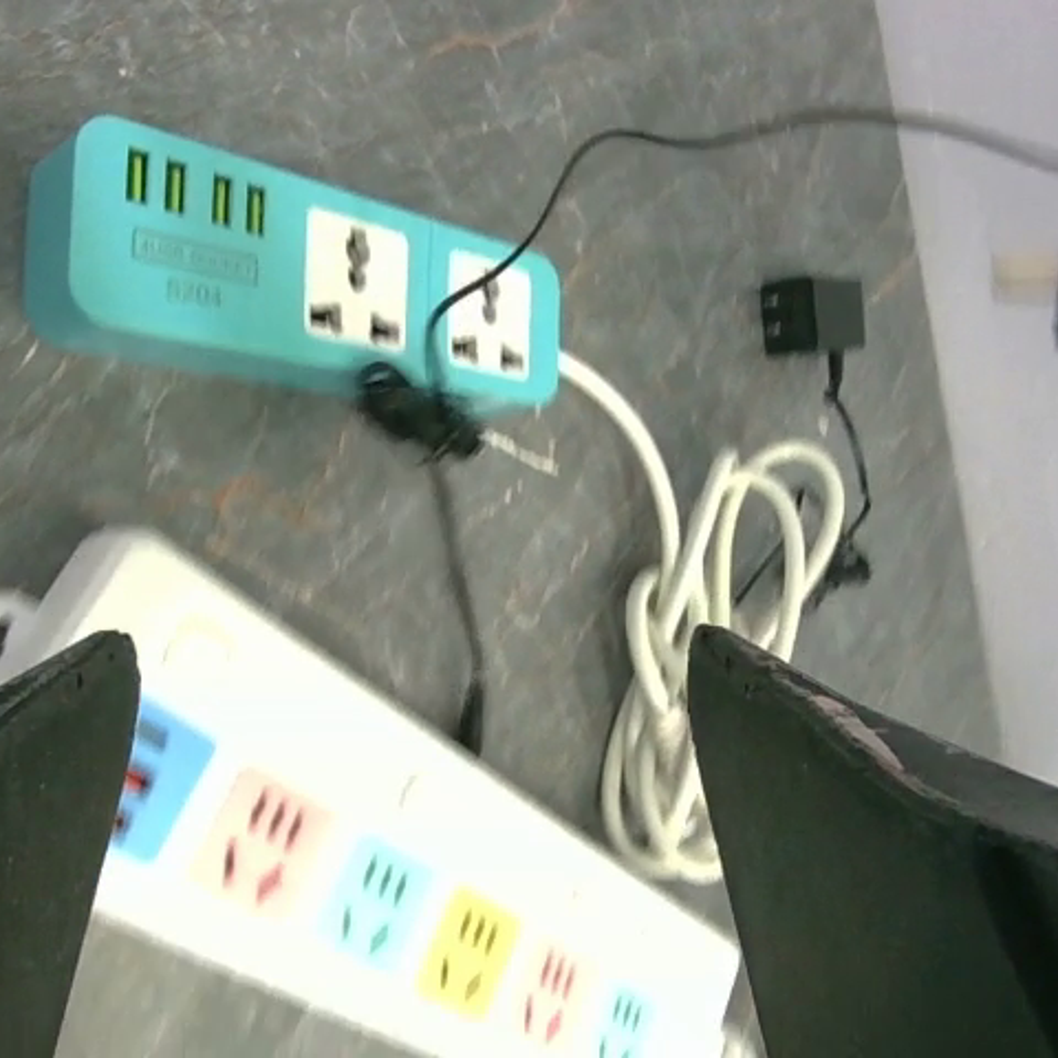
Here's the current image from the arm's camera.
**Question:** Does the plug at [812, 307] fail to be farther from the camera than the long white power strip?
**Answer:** No

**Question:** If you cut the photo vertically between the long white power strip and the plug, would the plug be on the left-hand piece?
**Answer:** No

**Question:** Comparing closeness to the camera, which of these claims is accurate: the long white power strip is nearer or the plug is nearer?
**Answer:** The long white power strip is nearer

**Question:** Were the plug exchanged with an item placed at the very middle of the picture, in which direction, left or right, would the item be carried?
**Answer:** Right

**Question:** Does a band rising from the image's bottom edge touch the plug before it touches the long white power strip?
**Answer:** No

